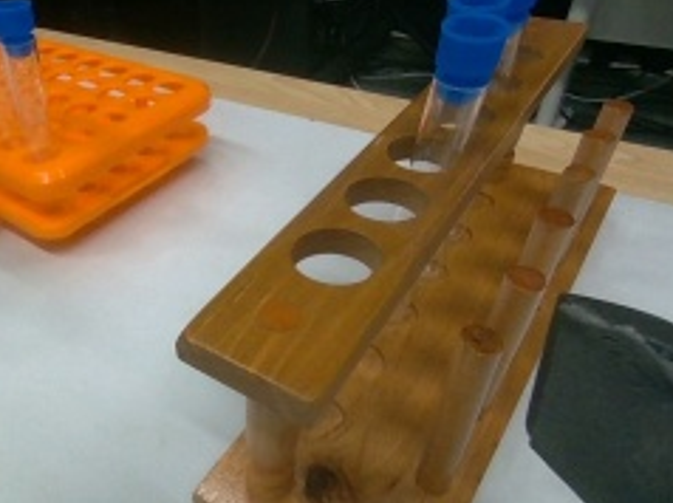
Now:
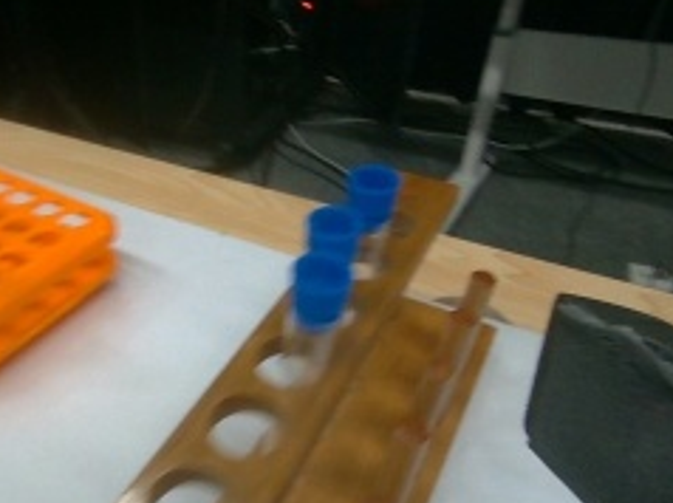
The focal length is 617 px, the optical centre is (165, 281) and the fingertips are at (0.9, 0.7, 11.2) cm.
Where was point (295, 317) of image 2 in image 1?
[434, 90]
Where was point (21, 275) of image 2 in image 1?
[120, 129]
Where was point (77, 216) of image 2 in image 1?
[173, 85]
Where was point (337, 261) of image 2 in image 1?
[491, 20]
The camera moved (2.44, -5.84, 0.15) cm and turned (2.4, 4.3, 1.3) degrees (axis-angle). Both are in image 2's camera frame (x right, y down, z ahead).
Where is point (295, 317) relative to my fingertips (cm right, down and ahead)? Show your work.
Match in image 1: (434, 90)
Lens distortion: small
With the camera's turn undone = (434, 90) rotated by (-2.4, -4.3, -1.3) degrees = (374, 118)
Parallax in y = 118 - 317 = -199 px
Pixels from centre = 118 - 281 = -163 px
Depth = (focal length * move down - pixels from centre * move ahead) / parallax = (617 * (-5.84) - (-163) * 0.15) / (-199) = (-3603.28 - (-24.45)) / (-199) = -3578.83 / (-199) = 18.0 cm
Right of the camera = (x - centre x) * depth / focal length = (295 - 165) * 18.0 / 617 = 3.8 cm
Down from the camera = (y - centre y) * depth / focal length = (317 - 281) * 18.0 / 617 = 1.1 cm
From the fingertips = (right, down, depth) - fingertips = (3.8, 1.1, 18.0) - (0.9, 0.7, 11.2) = (2.9, 0.4, 6.8) cm
Between the fingers? no
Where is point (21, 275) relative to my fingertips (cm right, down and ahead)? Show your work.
Match in image 1: (120, 129)
Lens distortion: small
With the camera's turn undone = (120, 129) rotated by (-2.4, -4.3, -1.3) degrees = (71, 157)
Parallax in y = 157 - 275 = -118 px
Pixels from centre = 157 - 281 = -124 px
Depth = (focal length * move down - pixels from centre * move ahead) / parallax = (617 * (-5.84) - (-124) * 0.15) / (-118) = (-3603.28 - (-18.6)) / (-118) = -3584.68 / (-118) = 30.4 cm
Right of the camera = (x - centre x) * depth / focal length = (21 - 165) * 30.4 / 617 = -7.1 cm
Down from the camera = (y - centre y) * depth / focal length = (275 - 281) * 30.4 / 617 = -0.3 cm
From the fingertips = (right, down, depth) - fingertips = (-7.1, -0.3, 30.4) - (0.9, 0.7, 11.2) = (-8.0, -1.0, 19.2) cm
Between the fingers? no
